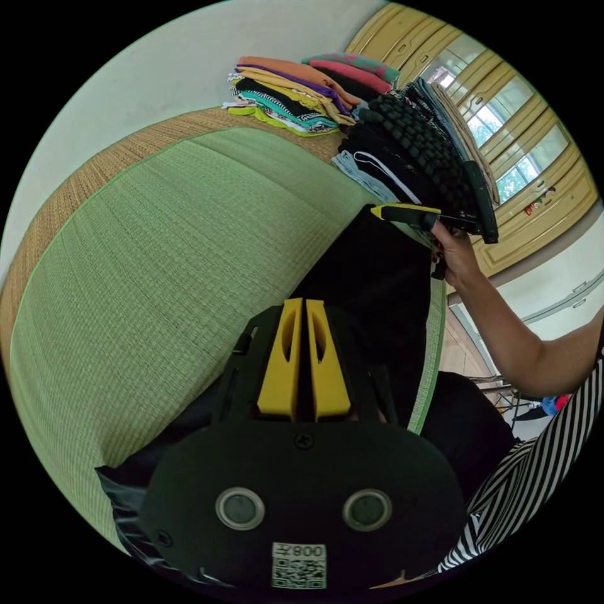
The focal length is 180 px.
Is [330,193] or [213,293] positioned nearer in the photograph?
[213,293]

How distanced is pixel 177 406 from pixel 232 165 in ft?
0.96

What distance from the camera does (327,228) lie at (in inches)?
8.05

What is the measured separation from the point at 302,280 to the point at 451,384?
0.26 metres

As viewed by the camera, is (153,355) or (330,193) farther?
(330,193)

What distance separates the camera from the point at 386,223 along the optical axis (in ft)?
0.83

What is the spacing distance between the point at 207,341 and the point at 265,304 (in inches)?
2.26

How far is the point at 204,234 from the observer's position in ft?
0.49

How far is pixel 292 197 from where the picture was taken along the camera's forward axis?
0.20 m

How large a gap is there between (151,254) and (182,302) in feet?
0.21

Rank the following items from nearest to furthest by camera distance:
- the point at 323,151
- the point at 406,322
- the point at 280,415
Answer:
the point at 280,415 → the point at 406,322 → the point at 323,151

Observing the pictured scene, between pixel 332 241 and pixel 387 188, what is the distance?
0.650 feet

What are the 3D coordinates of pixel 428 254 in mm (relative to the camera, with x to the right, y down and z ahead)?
(223, -96, 264)

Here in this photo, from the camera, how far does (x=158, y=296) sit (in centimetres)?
12.1

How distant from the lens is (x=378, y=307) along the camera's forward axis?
0.20 m

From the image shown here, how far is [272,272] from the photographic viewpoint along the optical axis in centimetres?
16.2

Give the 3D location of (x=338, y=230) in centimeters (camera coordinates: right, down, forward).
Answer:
(4.5, -9.8, 21.0)

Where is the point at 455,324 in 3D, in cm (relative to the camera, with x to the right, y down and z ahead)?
(111.2, 11.6, 101.2)

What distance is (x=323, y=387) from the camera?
6.8 centimetres

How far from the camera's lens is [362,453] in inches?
1.66

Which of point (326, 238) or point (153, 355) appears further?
point (326, 238)

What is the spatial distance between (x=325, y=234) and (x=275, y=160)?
0.17 metres

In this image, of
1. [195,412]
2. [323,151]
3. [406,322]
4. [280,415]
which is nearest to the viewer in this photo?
[280,415]
